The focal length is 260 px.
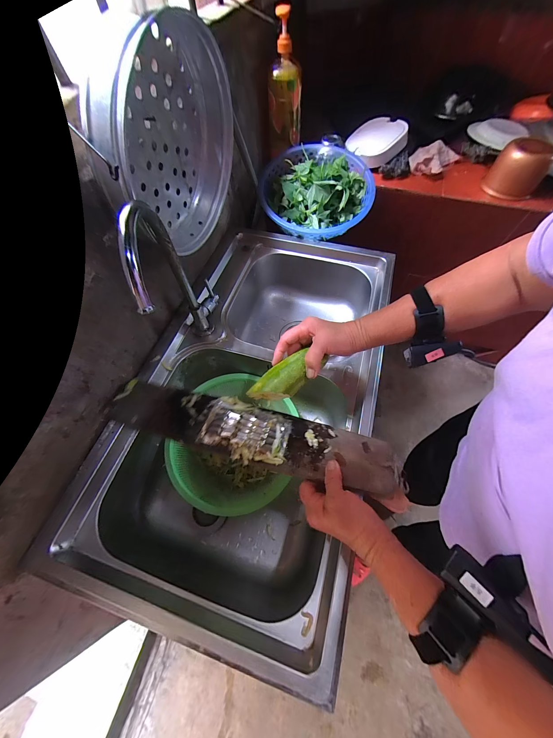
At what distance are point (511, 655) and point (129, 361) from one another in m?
0.601

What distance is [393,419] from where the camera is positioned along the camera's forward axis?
1.188 metres

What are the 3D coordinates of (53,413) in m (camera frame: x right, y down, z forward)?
(-0.316, 0.061, 0.375)

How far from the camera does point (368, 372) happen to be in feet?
1.621

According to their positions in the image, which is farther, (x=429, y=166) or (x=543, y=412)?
(x=429, y=166)

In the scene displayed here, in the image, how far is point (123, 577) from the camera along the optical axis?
381 mm

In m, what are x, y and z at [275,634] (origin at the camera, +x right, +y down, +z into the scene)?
(-0.001, 0.348, 0.353)

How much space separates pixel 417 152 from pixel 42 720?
2.082 meters

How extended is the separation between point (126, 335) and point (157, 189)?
0.821ft

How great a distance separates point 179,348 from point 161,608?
0.410 metres

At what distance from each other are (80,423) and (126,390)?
8.1cm

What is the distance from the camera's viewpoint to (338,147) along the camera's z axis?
2.243 ft

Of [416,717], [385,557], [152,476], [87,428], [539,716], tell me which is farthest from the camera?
[416,717]

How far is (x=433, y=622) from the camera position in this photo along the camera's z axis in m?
0.248

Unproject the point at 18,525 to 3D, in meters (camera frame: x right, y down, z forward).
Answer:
(-0.359, 0.216, 0.376)

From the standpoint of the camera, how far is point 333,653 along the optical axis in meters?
0.323

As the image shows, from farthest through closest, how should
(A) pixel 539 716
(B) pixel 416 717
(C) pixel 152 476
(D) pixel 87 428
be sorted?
(B) pixel 416 717
(C) pixel 152 476
(D) pixel 87 428
(A) pixel 539 716

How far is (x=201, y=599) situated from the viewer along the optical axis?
376 mm

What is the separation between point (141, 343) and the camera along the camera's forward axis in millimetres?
503

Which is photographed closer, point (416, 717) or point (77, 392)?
point (77, 392)

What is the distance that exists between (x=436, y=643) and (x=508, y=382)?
0.800 feet

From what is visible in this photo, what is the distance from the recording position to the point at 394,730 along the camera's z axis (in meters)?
0.799

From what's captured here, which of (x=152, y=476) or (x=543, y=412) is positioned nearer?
(x=543, y=412)
